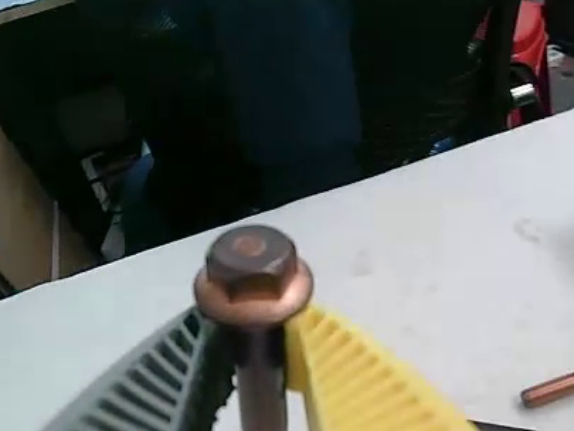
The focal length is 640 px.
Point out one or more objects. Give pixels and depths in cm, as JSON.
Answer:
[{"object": "dark chair", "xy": [432, 17], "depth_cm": 67.7}, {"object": "copper bolt", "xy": [252, 376], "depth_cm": 11.8}]

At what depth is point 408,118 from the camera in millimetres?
775

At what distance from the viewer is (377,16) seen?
2.055ft

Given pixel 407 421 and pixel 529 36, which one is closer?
pixel 407 421

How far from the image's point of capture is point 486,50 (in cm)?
77.9

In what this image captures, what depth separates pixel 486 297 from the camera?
0.392m

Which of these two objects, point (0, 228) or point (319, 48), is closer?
point (319, 48)

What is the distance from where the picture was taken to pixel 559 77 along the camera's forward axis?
7.643 feet

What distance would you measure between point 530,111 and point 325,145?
1.514ft

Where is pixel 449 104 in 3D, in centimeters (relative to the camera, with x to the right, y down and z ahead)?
(20.4, -13.9, 79.7)

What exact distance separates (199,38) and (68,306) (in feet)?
0.768

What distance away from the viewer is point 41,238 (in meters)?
1.402

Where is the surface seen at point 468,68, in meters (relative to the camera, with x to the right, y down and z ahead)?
(0.222, -0.179, 0.777)

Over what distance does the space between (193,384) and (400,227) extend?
0.380 m

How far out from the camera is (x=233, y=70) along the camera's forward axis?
0.523 m

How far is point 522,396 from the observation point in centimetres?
32.5

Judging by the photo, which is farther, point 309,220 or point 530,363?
point 309,220

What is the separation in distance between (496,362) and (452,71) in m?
0.491
